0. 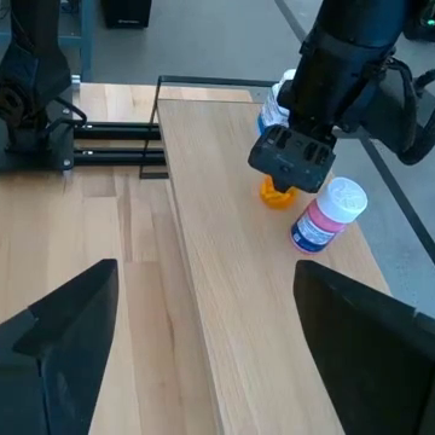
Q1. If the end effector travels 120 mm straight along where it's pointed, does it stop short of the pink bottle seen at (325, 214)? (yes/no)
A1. Yes

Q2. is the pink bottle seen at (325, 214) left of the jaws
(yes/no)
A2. No

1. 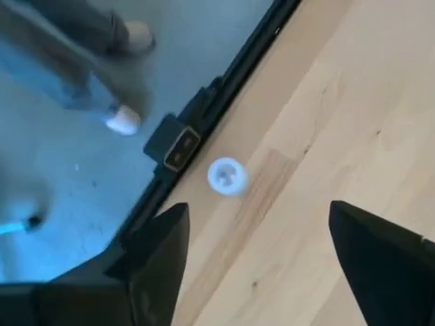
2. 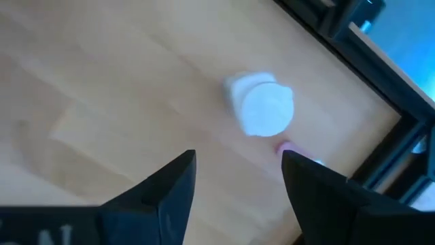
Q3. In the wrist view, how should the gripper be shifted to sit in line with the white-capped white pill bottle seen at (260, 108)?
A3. Shift 21 mm to the right and 9 mm up.

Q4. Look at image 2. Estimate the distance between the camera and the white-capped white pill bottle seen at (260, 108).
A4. 157 mm.

